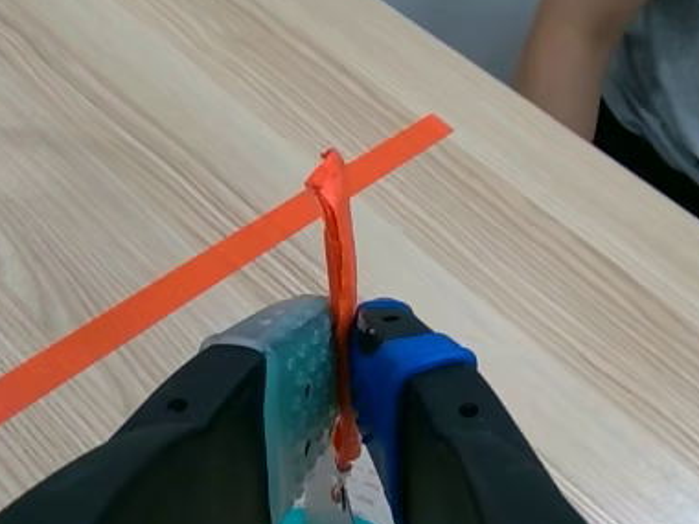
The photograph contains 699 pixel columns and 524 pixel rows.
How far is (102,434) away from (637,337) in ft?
0.86

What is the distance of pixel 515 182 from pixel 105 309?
0.782ft

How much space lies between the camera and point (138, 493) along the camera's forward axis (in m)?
0.07

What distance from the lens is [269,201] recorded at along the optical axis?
0.40 metres

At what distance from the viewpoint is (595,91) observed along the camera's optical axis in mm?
622

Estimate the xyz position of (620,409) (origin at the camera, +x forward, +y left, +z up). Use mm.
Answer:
(338, -132, -72)

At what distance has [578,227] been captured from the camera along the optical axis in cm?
41.0

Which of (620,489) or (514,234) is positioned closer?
(620,489)

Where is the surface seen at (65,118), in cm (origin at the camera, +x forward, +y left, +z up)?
(42.5, 15.9, 8.0)

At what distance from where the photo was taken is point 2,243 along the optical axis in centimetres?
36.8

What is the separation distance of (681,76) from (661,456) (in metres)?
0.43

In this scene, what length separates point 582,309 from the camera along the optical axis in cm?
37.3

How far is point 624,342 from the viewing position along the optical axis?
362mm

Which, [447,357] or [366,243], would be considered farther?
[366,243]

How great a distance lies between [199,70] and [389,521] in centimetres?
30.4

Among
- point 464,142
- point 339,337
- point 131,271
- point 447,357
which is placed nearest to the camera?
point 447,357

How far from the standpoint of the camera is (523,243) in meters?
0.40

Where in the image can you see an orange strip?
[333,232]
